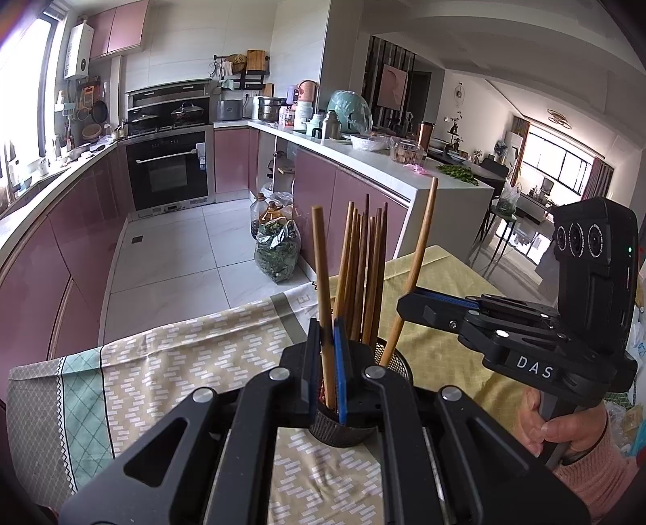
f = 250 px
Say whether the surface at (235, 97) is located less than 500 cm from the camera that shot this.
yes
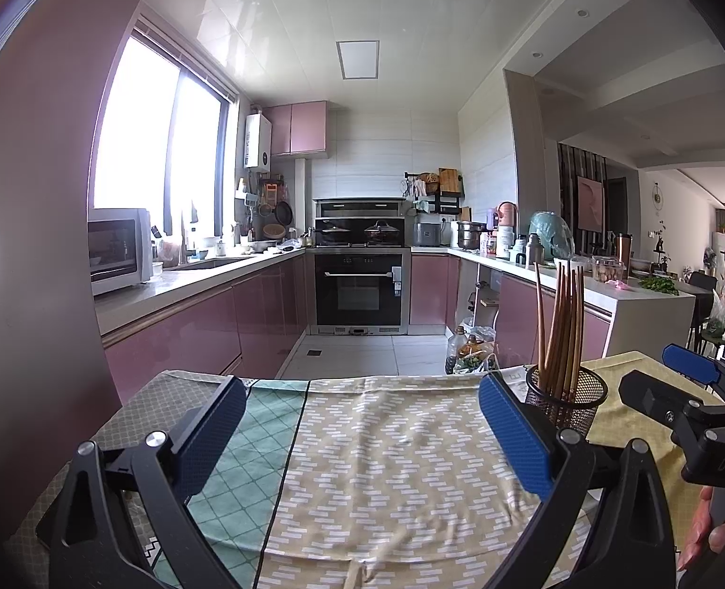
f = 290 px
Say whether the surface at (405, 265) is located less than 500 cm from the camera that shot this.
yes
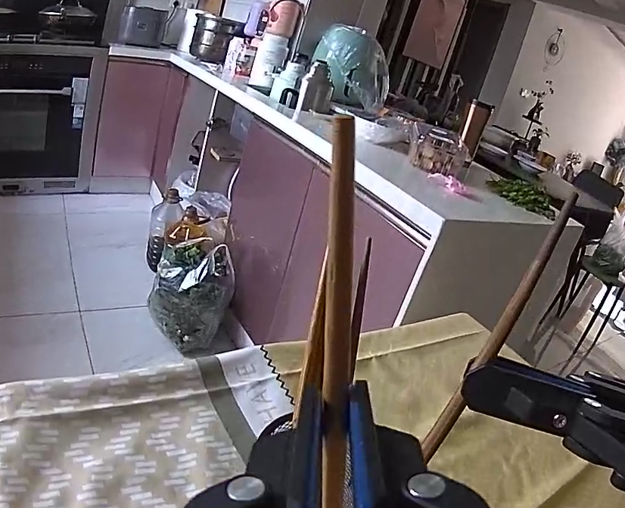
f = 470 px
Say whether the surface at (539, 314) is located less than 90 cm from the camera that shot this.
no
